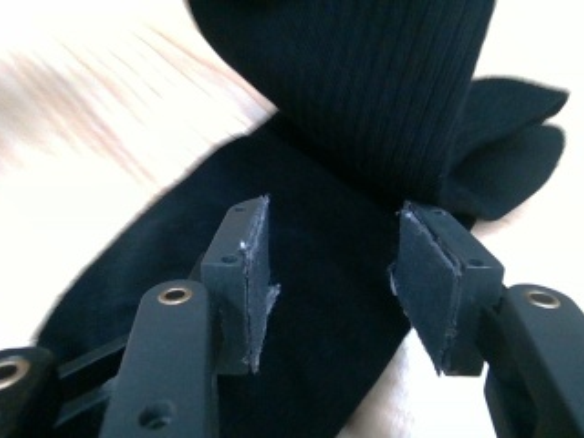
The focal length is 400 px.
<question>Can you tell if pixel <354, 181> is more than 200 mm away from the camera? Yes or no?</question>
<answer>no</answer>
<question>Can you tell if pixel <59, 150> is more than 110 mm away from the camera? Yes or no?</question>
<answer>yes</answer>
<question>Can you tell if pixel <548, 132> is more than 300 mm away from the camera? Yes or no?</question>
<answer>no</answer>
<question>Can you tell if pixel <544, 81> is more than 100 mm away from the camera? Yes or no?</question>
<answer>yes</answer>
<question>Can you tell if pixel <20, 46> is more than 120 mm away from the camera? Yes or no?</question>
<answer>yes</answer>
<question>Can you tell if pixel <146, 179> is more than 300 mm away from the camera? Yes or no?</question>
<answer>no</answer>
